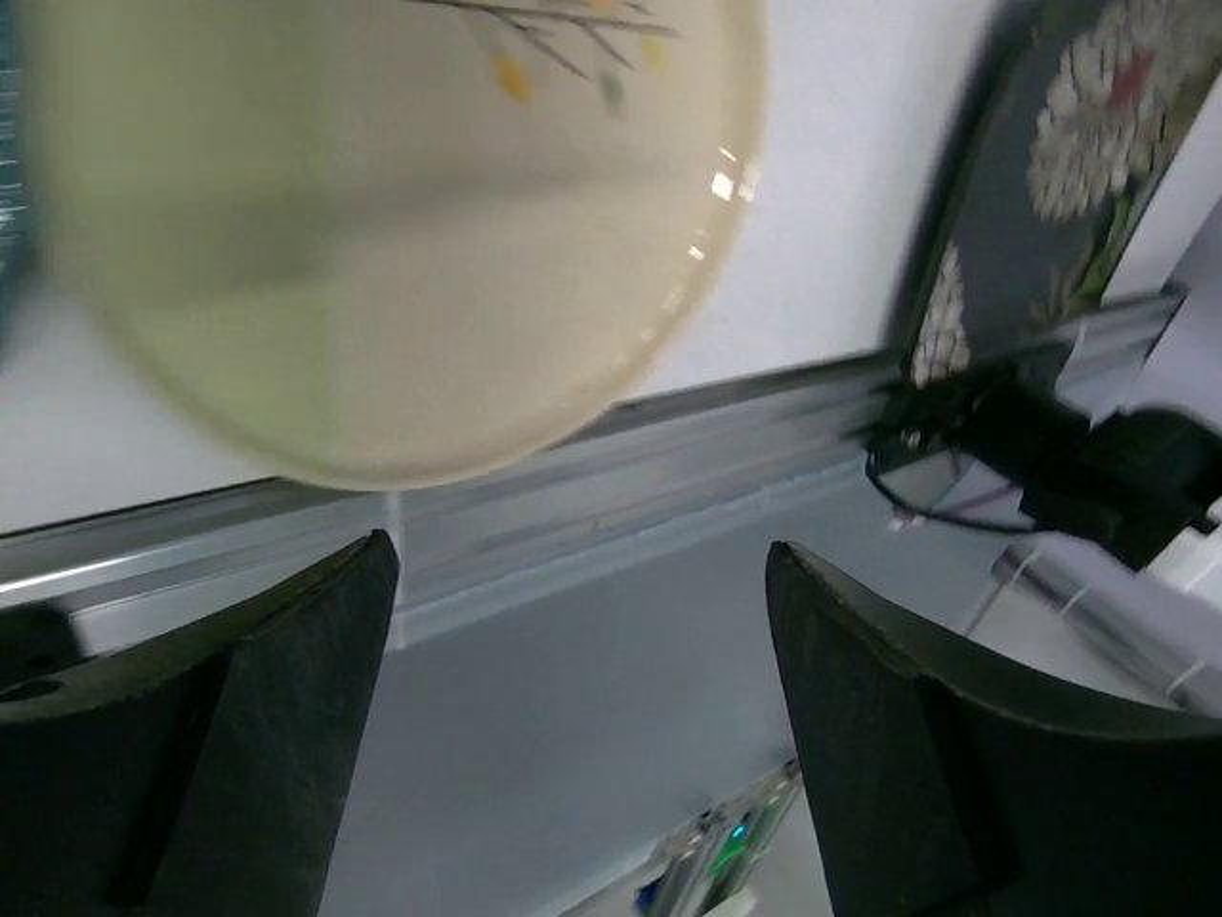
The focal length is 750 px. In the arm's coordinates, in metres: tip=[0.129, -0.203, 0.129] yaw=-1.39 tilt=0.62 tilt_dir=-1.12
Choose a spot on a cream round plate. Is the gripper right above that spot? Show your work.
Cream round plate: pixel (392, 237)
Going straight down, the gripper lands at: (369, 306)
Error right in the image ≈ 0.011 m
Error up in the image ≈ 0.019 m
Image right, in the arm's axes = (cos(yaw), sin(yaw)) = (cos(-1.39), sin(-1.39)) = (0.180, -0.984)
Image up, in the arm's axes = (-sin(yaw), cos(yaw)) = (0.984, 0.180)
Move = error right × image right + error up × image up = 0.011 × (0.180, -0.984) + 0.019 × (0.984, 0.180) = (0.021, -0.007) m
New position = tip + move = (0.129, -0.203) + (0.021, -0.007) = (0.150, -0.210) m
Length of the move = √(0.021² + (-0.007)²) = 0.022 m
Lined up (within 0.02 m)? 0.022 ≥ 0.02, so no
